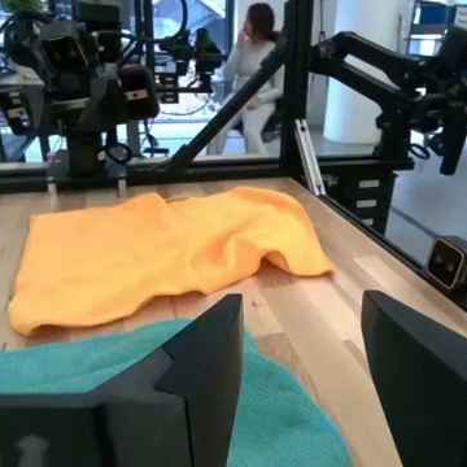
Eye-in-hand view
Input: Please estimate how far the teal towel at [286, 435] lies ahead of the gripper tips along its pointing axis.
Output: 11.0 centimeters
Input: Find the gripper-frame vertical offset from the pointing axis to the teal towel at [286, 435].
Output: down 15.3 centimeters
